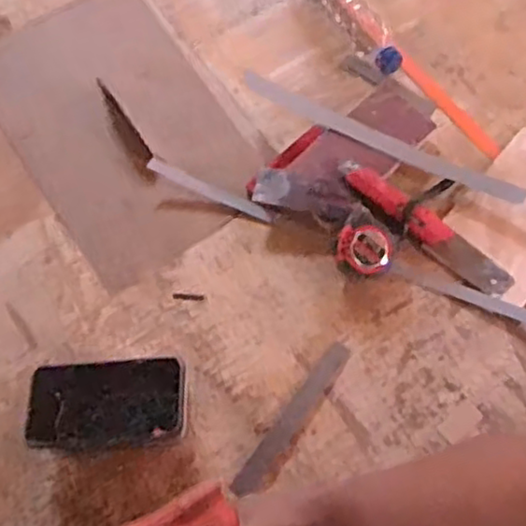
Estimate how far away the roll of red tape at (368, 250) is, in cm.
74.0
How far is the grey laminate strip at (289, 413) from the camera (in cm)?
69.9
